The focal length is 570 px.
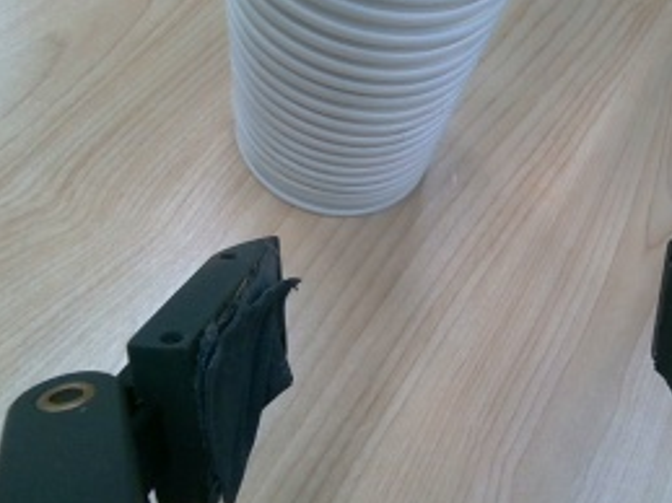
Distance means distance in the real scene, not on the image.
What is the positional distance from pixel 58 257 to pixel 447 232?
12.5 centimetres

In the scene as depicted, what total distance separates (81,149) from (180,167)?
3.1cm

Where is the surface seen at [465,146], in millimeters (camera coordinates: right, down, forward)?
(52, -42, 219)

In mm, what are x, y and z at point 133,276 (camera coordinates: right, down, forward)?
(-61, 8, 182)

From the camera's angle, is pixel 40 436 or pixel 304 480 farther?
pixel 304 480

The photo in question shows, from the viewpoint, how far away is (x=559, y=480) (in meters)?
0.168

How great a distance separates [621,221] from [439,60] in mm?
122

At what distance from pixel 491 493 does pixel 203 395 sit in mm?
125

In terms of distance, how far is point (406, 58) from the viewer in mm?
131

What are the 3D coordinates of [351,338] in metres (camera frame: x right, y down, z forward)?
(0.006, 0.028, 0.181)

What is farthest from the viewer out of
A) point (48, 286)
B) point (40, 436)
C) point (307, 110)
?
point (48, 286)

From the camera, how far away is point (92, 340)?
17.2cm

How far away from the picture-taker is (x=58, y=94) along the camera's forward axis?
0.206 m

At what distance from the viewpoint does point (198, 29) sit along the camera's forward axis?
0.226 m

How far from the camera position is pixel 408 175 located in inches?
7.45

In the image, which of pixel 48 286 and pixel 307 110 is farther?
pixel 48 286

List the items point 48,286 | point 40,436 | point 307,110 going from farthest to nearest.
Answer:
point 48,286, point 307,110, point 40,436

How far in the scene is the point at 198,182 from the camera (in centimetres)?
19.8

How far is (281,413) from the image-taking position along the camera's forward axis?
169 millimetres

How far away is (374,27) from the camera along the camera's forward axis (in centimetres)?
12.4

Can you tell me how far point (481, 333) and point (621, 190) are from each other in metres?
0.093

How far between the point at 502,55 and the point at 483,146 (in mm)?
51

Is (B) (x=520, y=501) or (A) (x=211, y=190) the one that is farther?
(A) (x=211, y=190)
